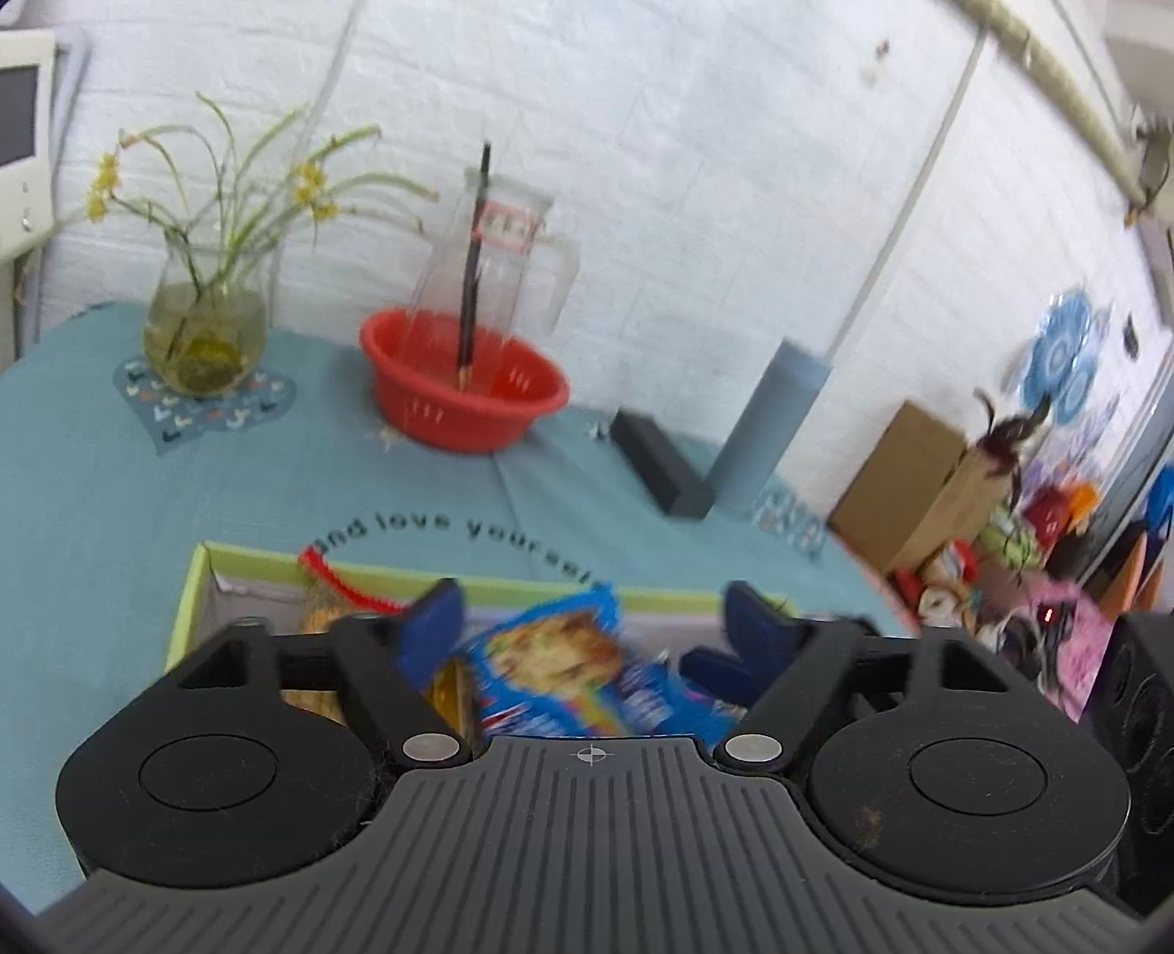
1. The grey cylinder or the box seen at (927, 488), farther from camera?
The box
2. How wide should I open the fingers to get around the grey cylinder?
5.7 cm
